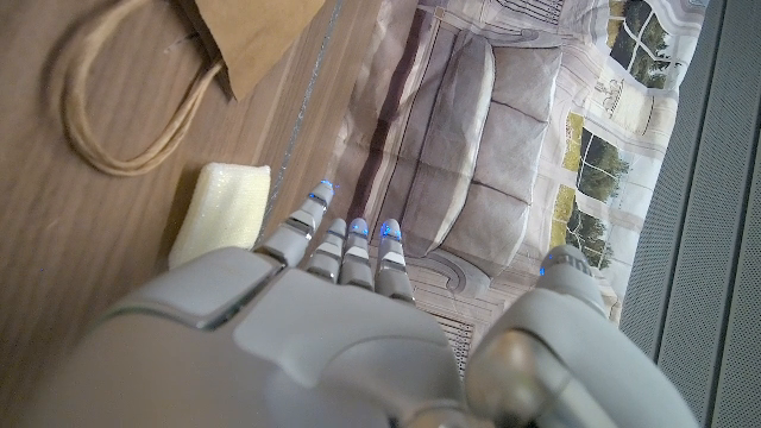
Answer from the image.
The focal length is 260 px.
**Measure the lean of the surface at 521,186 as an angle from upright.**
Around 2°.

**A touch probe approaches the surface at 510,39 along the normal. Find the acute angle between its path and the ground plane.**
Around 17°.

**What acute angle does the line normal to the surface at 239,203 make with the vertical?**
Around 3°.

